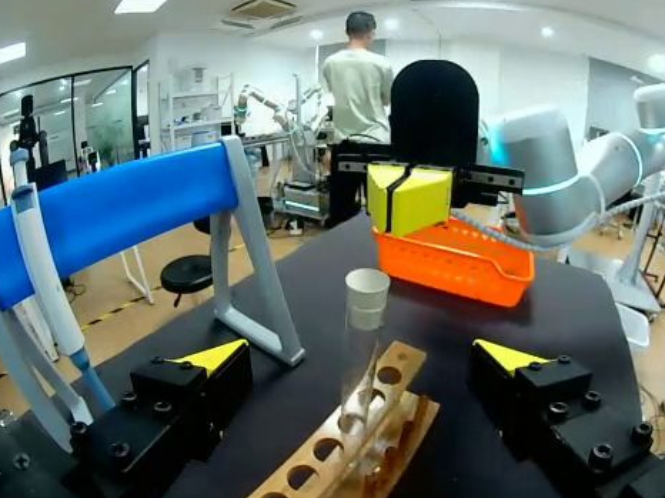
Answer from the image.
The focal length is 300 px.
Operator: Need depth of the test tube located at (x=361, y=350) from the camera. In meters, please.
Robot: roughly 0.15 m
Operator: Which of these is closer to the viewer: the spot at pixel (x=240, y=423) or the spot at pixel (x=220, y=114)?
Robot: the spot at pixel (x=240, y=423)
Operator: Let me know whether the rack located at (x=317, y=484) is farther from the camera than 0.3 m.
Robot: nope
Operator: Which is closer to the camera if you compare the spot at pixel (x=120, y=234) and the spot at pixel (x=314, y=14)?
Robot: the spot at pixel (x=120, y=234)
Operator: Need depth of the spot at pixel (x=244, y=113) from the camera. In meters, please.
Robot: roughly 2.66 m
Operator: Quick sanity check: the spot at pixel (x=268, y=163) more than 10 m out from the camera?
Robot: nope
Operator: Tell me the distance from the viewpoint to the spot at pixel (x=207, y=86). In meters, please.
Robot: roughly 4.03 m
